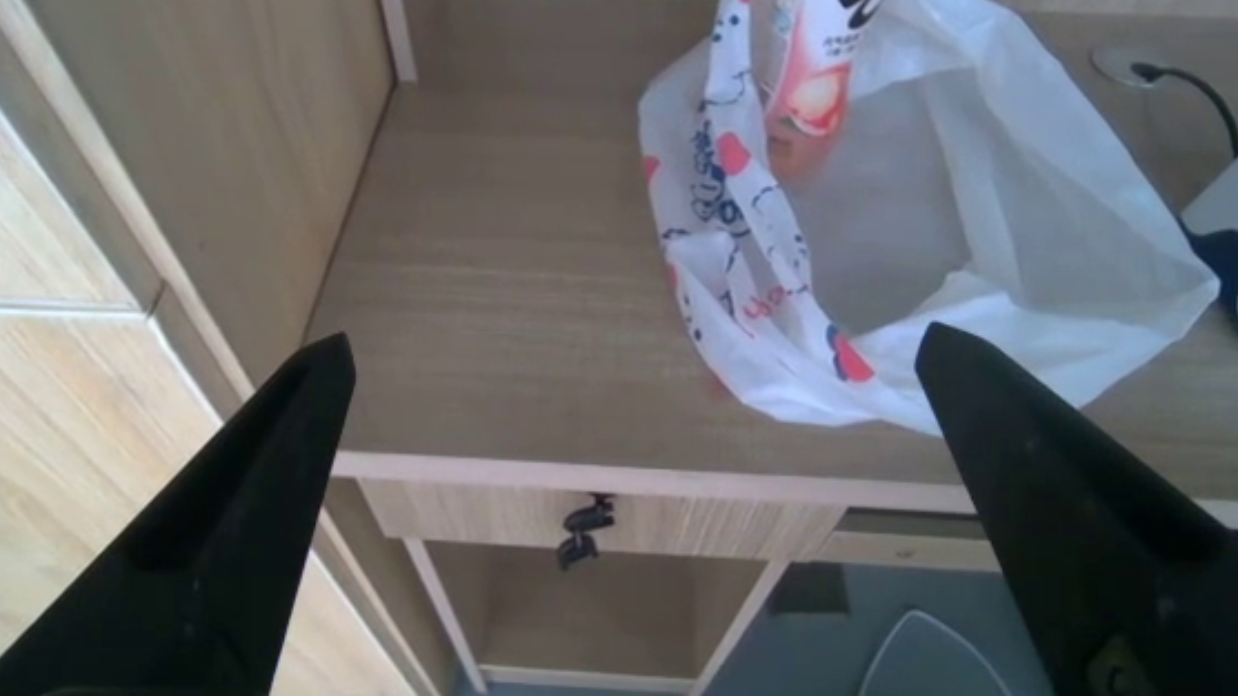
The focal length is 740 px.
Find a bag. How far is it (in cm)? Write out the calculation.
Pixel: (976, 219)
Edges: (693, 340), (1066, 78)
Size in the image = √((1066 - 693)² + (340 - 78)²) = 456 px
Actual size ≈ 26.0 cm
Distance = focal length · actual size / size in the image = 740 · 26.0 / 456 = 42.2 cm
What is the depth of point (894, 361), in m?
0.34
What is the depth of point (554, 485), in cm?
38.5
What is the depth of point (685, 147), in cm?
44.1
